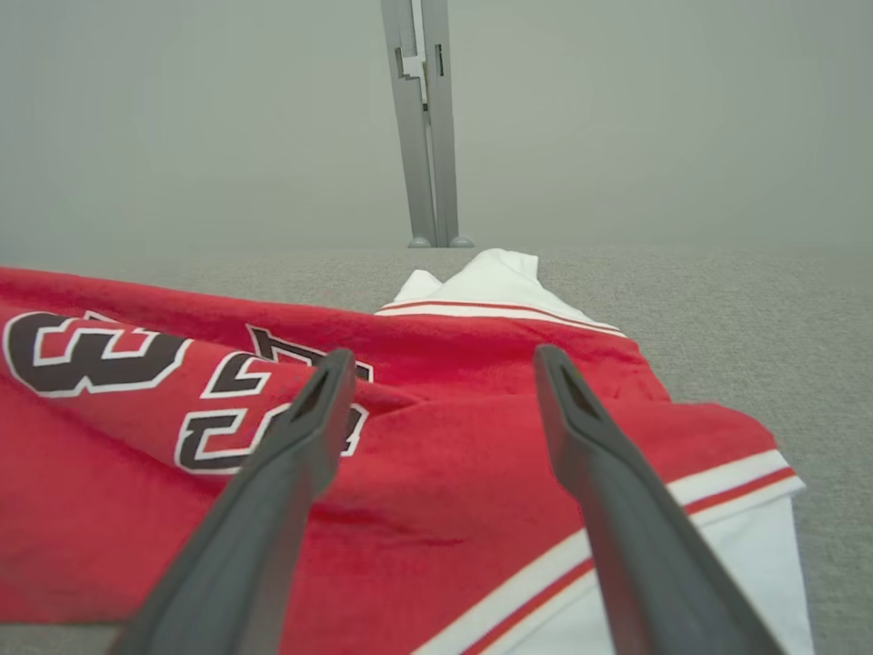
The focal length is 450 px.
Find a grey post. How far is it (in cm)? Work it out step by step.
Position in the image: (428, 118)
Edges: (398, 126), (453, 120)
Span in the image = √((453 − 398)² + (126 − 120)²) = 55 px
Real span ≈ 7.6 cm
Distance from the camera = focal length × real span / span in the image = 450 × 7.6 / 55 = 62.2 cm
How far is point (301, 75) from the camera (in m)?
0.595
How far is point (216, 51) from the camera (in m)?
0.594
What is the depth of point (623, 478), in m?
0.072
